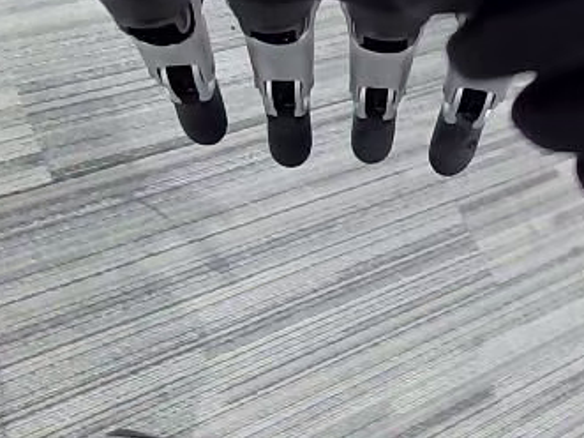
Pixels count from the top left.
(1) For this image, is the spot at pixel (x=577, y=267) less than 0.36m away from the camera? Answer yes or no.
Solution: no
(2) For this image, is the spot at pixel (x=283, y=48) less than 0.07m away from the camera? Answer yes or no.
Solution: no
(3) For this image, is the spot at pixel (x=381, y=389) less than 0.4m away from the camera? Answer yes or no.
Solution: no
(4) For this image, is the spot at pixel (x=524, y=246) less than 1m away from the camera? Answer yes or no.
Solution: yes
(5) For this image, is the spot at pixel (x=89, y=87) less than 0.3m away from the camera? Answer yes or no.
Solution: no
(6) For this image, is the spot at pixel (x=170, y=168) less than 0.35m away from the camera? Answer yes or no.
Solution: no
